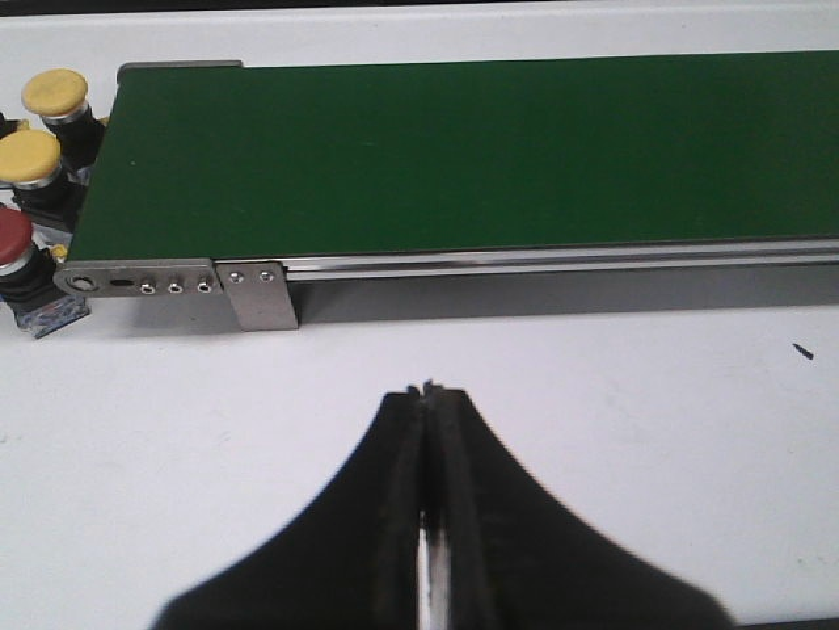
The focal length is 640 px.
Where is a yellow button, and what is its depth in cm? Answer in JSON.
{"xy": [54, 92], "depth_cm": 38.9}
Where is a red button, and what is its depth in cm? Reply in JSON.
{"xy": [16, 226], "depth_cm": 33.3}
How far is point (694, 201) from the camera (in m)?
0.353
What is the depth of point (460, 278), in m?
0.409
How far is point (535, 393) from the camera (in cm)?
36.8
